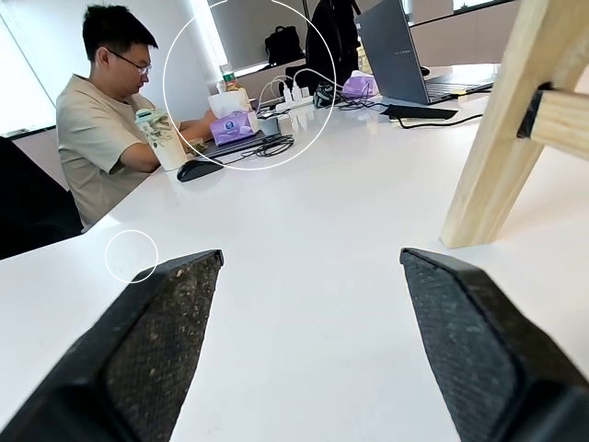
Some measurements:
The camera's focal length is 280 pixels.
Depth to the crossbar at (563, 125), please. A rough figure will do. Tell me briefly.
I'd estimate 13 centimeters.
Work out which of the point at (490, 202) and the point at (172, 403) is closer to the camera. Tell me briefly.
It looks like the point at (172, 403) is nearer.
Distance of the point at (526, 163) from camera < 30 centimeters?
Yes.
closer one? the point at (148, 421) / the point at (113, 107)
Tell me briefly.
The nearer one is the point at (148, 421).
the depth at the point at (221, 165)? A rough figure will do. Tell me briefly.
It's about 67 centimeters away.
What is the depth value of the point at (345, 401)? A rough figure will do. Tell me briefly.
Looks like 15 centimeters.
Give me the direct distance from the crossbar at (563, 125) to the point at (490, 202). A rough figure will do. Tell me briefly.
roughly 7 centimeters
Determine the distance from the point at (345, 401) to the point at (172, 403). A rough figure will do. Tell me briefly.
Estimated: 11 centimeters.
